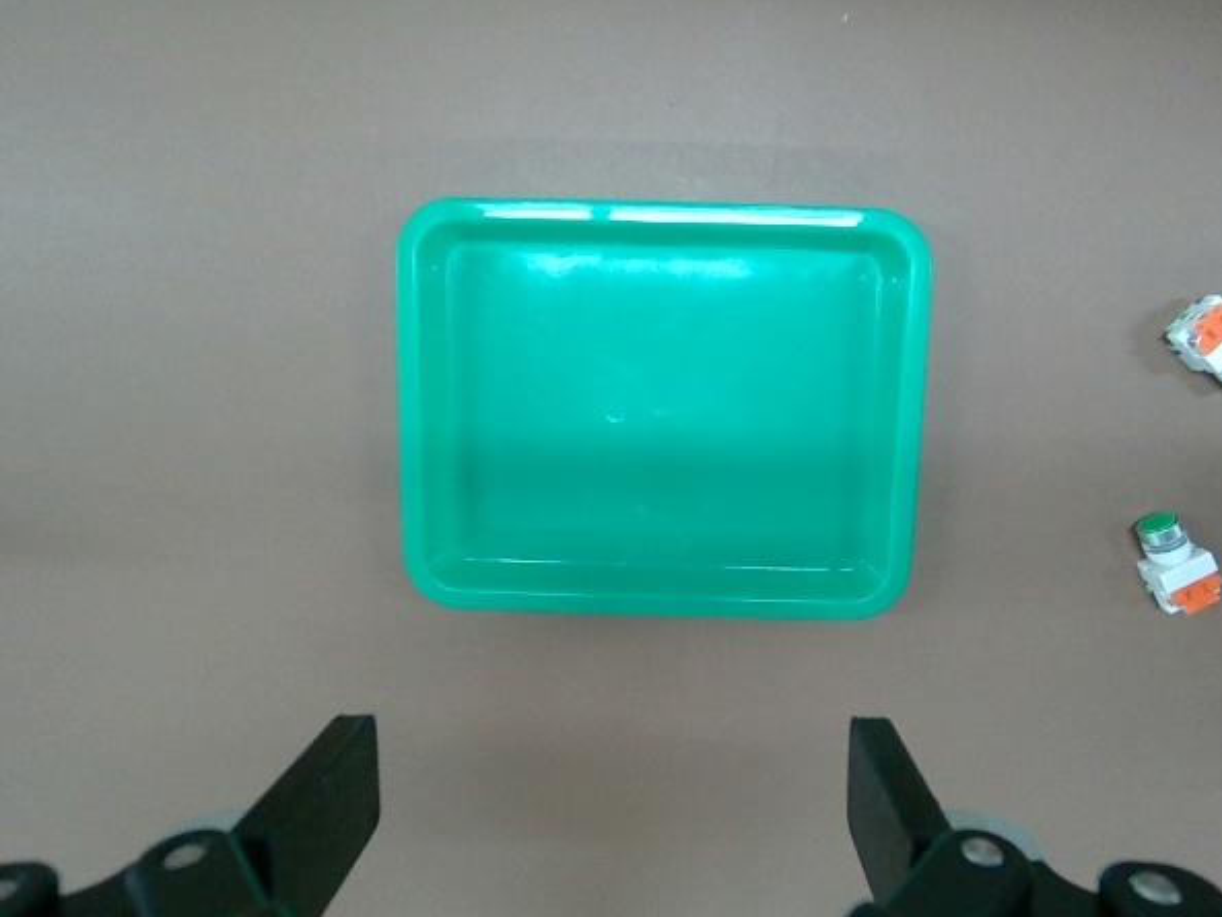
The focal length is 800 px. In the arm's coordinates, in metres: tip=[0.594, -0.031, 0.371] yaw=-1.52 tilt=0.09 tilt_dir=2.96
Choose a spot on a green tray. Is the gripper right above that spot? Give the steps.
Green tray: pixel (662, 396)
Going straight down, the gripper lands at: (661, 427)
Gap right in the picture ~ 0.001 m
Gap up in the picture ~ 0.020 m
Picture right, in the arm's axes = (cos(yaw), sin(yaw)) = (cos(-1.52), sin(-1.52)) = (0.051, -0.999)
Picture up, in the arm's axes = (-sin(yaw), cos(yaw)) = (0.999, 0.051)
Move = gap right * picture right + gap up * picture up = 0.001 * (0.051, -0.999) + 0.020 * (0.999, 0.051) = (0.020, 0.000) m
Target = tip + move = (0.594, -0.031) + (0.020, 0.000) = (0.614, -0.031) m
Distance to move = sqrt(0.020**2 + 0.000**2) = 0.02000 m
Lined up (within 0.02 m)? 0.02000 >= 0.02, so no
